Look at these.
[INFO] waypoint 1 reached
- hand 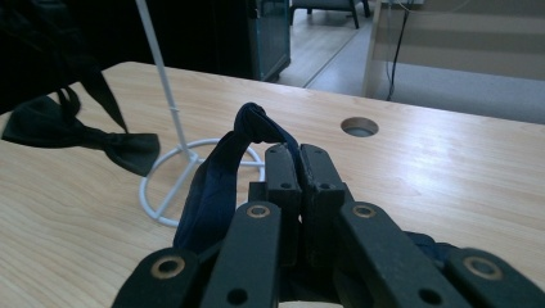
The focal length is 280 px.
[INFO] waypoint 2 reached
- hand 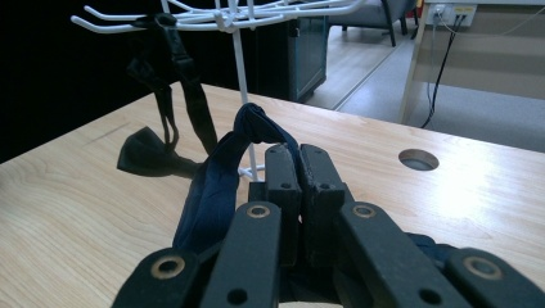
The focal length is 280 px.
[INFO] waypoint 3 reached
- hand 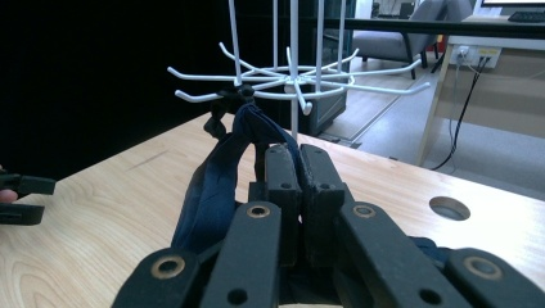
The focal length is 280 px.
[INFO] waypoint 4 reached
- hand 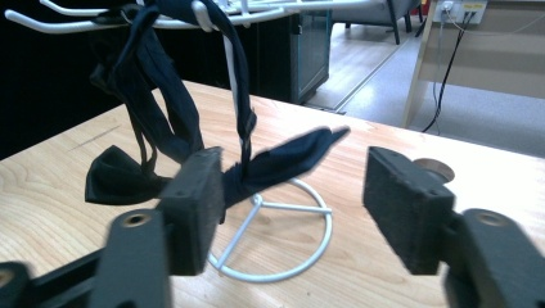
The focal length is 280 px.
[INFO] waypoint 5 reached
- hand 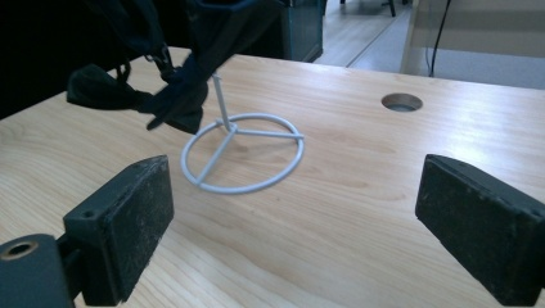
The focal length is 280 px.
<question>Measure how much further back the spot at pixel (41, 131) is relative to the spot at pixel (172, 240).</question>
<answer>approx. 171 mm</answer>
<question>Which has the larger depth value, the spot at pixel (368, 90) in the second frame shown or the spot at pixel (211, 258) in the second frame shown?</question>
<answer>the spot at pixel (368, 90) in the second frame shown</answer>
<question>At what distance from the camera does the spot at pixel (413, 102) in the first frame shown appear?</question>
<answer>approx. 1748 mm</answer>
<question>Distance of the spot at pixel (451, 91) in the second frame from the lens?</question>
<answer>approx. 2017 mm</answer>
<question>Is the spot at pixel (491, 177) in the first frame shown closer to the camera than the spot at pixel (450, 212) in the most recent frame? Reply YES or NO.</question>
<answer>NO</answer>
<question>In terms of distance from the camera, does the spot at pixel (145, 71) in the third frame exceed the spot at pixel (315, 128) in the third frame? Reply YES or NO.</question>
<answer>NO</answer>
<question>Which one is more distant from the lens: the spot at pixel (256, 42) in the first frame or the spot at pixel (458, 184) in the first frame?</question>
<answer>the spot at pixel (256, 42) in the first frame</answer>
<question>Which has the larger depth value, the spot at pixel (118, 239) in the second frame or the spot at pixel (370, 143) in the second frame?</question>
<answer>the spot at pixel (370, 143) in the second frame</answer>
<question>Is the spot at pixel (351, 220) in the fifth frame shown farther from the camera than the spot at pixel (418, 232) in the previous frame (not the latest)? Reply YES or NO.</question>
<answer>YES</answer>
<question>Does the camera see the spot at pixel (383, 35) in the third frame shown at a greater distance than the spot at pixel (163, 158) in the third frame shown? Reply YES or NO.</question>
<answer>YES</answer>
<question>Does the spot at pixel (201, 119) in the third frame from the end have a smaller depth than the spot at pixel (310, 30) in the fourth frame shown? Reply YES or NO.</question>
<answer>YES</answer>
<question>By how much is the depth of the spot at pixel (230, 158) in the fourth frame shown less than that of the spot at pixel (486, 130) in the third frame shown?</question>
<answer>1581 mm</answer>
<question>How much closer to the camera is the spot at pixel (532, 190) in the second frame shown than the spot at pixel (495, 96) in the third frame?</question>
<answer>894 mm</answer>
